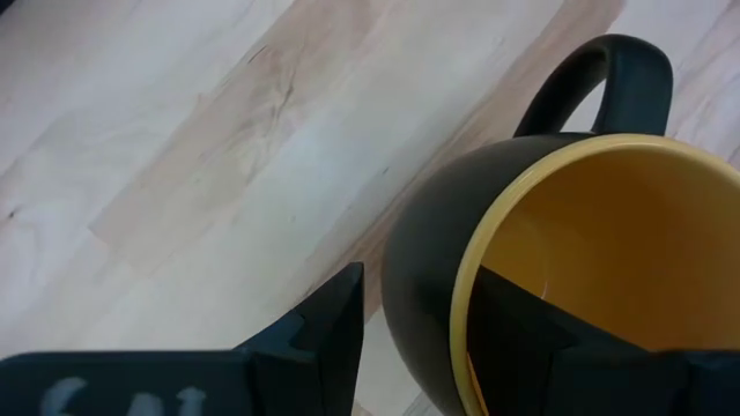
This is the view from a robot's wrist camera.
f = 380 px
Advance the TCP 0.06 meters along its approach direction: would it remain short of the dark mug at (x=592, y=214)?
no

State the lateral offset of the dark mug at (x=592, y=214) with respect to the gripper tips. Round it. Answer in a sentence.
The arm's lateral step to align the jaws with the dark mug at (x=592, y=214) is 7 centimeters to the right.

